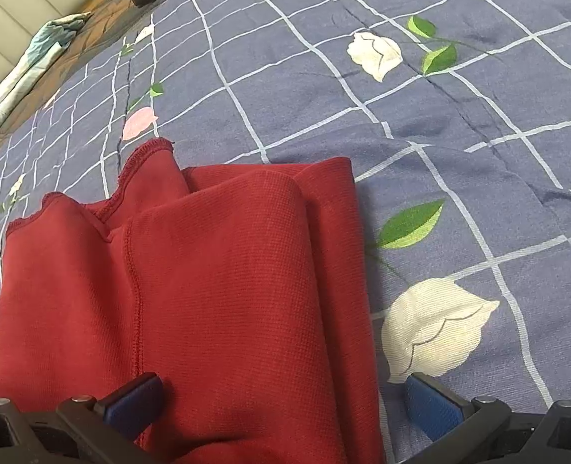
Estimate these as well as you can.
**Question:** depth of the surface at (542,27)
Report lengths in cm. Tell me briefly.
**Answer:** That's 18.1 cm.

**Question:** Would the surface at (239,87) be farther from the viewpoint than the surface at (328,221)? True or false?
**Answer:** True

**Question:** Estimate how far from the lens the surface at (431,317) is. Report lengths in cm. Tell me briefly.
**Answer:** It's roughly 13.9 cm from the lens.

